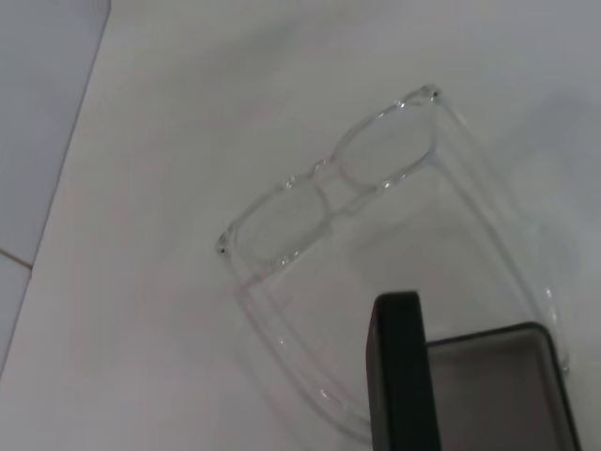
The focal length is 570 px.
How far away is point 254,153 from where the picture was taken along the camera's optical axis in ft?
1.417

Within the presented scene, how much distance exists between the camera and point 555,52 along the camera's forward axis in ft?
1.219

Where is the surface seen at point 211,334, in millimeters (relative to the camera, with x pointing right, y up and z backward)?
(-55, -71, -381)

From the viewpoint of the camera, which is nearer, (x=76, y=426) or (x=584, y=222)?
(x=584, y=222)

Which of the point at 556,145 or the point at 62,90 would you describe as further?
the point at 62,90

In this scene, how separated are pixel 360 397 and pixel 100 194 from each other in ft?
0.949

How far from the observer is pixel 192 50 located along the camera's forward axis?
53.8cm

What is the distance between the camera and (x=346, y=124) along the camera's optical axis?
0.406 meters

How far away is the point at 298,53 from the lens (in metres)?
0.464

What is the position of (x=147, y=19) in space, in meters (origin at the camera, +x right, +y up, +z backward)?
(-0.154, 0.219, -0.605)

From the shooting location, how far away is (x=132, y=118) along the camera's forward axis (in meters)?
0.527

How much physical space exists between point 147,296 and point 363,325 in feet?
0.534

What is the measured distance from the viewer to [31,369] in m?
0.428

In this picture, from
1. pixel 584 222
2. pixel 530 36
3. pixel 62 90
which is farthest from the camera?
pixel 62 90

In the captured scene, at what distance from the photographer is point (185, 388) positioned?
1.210 ft

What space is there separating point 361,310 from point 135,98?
320mm

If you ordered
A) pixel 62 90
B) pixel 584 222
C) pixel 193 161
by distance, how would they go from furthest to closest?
pixel 62 90, pixel 193 161, pixel 584 222

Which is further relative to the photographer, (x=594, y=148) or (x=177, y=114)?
(x=177, y=114)

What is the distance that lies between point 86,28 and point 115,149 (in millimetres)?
151

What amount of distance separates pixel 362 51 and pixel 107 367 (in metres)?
0.295

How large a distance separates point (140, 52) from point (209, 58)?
0.338 ft

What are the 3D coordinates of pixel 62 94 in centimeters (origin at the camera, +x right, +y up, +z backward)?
(-21.5, 12.4, -53.5)

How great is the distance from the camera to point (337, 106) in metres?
0.417
